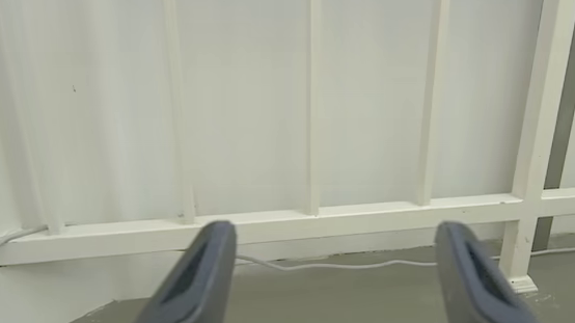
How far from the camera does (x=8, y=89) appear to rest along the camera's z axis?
2.258 ft

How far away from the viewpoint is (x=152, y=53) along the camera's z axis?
901 millimetres

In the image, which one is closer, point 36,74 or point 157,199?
point 36,74

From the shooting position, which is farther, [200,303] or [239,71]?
[239,71]

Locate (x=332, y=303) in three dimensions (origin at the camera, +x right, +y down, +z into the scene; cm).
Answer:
(7.9, 25.2, 87.9)

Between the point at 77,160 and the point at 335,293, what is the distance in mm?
491

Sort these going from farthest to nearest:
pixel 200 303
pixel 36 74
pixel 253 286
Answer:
pixel 253 286
pixel 36 74
pixel 200 303

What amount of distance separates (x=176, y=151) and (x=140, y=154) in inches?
7.99

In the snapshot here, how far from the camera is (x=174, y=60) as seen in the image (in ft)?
2.29

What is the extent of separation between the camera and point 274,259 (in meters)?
1.03

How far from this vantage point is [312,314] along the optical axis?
0.85 meters

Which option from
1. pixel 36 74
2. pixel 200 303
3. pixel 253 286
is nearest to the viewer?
pixel 200 303

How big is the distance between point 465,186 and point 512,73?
9.91 inches

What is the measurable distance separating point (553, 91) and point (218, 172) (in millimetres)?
619

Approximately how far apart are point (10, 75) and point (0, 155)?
0.372ft

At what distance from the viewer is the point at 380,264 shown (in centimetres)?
100.8

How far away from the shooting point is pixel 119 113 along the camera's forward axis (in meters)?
0.86

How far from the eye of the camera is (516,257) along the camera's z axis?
0.89m

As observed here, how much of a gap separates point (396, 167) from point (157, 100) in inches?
19.82

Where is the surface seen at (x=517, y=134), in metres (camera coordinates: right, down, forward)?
(0.495, -0.059, 1.075)

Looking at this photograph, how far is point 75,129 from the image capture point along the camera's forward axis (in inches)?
31.55

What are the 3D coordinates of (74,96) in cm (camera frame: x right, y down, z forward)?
(-32.0, -9.7, 79.0)

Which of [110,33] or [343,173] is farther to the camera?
[343,173]
